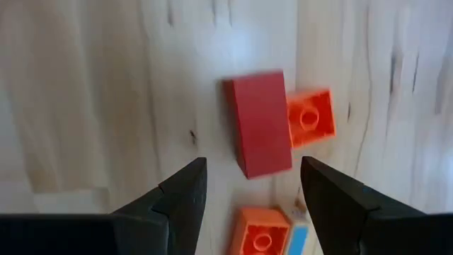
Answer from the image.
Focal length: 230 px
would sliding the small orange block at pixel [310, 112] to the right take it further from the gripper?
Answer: Yes
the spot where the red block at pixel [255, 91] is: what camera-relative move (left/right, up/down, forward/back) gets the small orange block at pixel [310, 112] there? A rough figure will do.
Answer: Left by 36 millimeters / up by 10 millimeters / back by 19 millimeters
